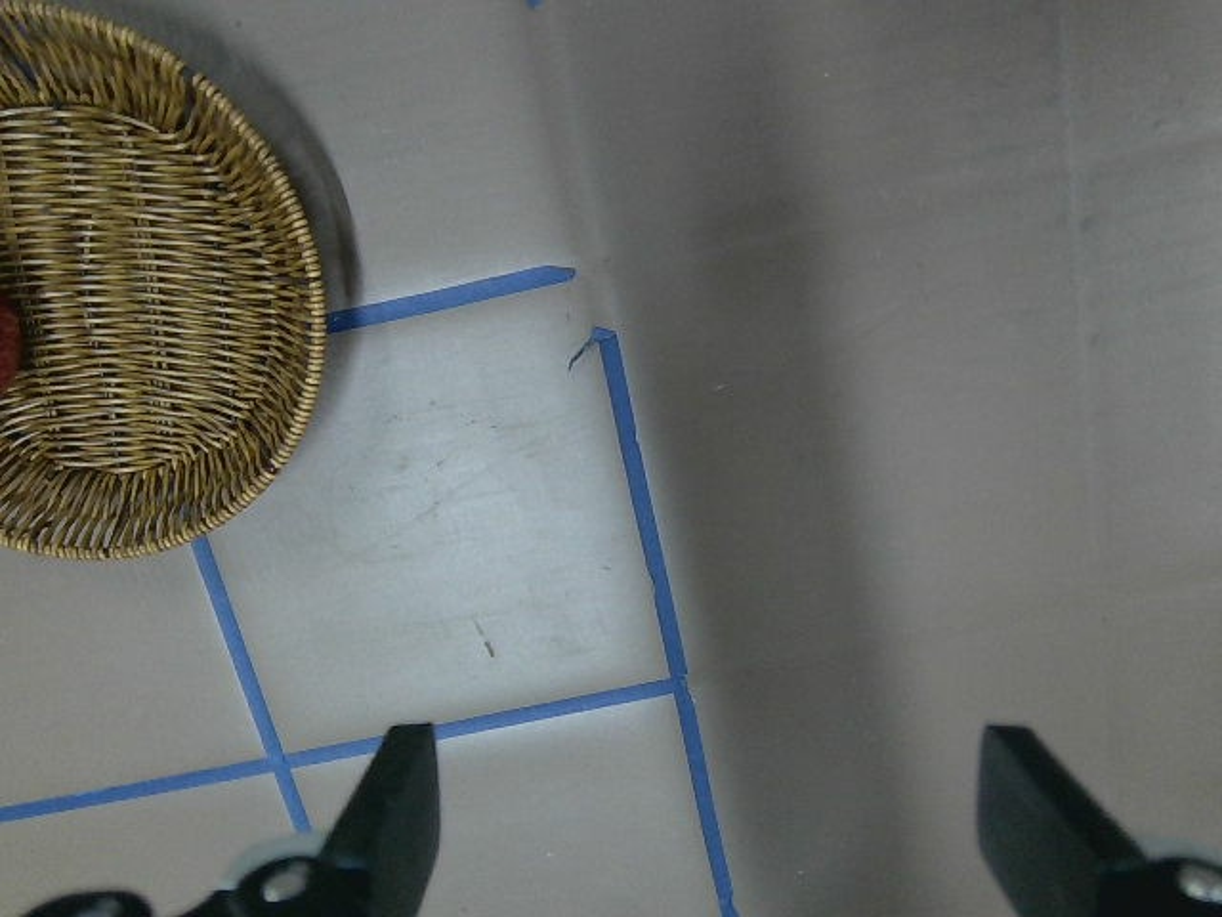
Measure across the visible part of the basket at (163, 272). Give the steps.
Real size ≈ 22.5 cm
Opposite edges: (162, 48), (162, 549)
Size in the image = 549 - 48 = 501 px
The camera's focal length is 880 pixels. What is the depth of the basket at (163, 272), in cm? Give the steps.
Depth = focal length * real size / size in the image = 880 * 22.5 / 501 = 39.5 cm
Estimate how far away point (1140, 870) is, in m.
0.109
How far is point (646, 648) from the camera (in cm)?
48.5
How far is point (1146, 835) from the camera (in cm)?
52.3
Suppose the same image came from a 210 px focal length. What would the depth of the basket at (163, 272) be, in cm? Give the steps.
Depth = focal length * real size / size in the image = 210 * 22.5 / 501 = 9.4 cm
